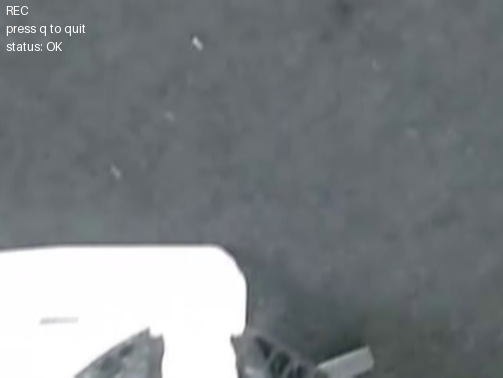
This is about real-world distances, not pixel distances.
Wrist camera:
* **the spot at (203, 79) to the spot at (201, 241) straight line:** 2.9 centimeters
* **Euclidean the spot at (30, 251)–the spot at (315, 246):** 5.2 centimeters
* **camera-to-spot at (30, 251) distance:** 13.4 centimeters
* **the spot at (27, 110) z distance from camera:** 13.2 centimeters
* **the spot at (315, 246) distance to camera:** 14.3 centimeters
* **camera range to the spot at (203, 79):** 13.5 centimeters
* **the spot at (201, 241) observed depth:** 14.0 centimeters
